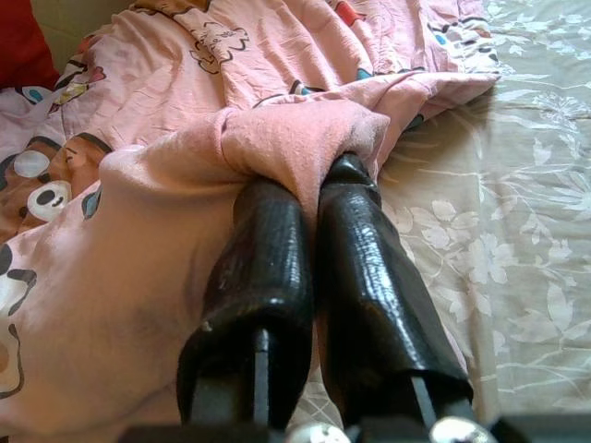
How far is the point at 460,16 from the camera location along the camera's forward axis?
0.668 meters

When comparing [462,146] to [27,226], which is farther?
[462,146]

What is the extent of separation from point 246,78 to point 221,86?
3.9 cm

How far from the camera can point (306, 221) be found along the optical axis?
0.225 feet

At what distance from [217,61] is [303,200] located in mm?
566

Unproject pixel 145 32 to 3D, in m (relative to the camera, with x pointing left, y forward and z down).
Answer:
(0.254, 0.643, -0.324)

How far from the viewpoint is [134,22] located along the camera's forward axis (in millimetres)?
670

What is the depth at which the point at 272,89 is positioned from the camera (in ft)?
1.777

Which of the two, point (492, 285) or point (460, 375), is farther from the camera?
point (492, 285)

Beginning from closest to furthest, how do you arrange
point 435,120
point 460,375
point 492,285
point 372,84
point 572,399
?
1. point 460,375
2. point 572,399
3. point 492,285
4. point 372,84
5. point 435,120

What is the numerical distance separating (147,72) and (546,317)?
0.621 metres

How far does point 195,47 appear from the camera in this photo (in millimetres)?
605

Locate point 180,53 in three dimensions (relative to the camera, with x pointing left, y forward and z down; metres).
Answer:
(0.179, 0.597, -0.266)

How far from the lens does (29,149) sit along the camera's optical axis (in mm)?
491

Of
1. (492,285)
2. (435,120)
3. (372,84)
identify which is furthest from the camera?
(435,120)

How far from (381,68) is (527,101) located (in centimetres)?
23.0

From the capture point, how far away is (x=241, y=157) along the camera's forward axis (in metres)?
0.081

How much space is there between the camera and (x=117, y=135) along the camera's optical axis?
1.598 feet

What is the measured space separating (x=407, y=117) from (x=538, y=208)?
0.196 m

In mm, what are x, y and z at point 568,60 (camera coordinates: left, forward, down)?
(-467, 612, -264)

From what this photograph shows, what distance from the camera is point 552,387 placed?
13.10 inches

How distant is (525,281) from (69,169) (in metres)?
0.550

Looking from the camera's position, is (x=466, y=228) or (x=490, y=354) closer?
(x=490, y=354)
